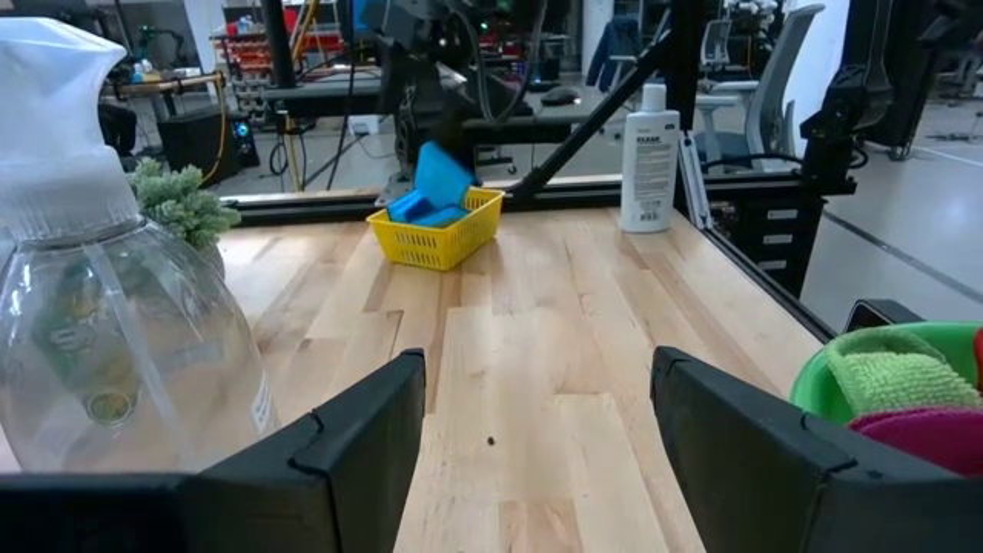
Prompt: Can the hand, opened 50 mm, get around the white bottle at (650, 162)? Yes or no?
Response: no

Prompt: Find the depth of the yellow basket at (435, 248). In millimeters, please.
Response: approx. 563 mm

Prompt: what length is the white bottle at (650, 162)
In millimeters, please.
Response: approx. 182 mm

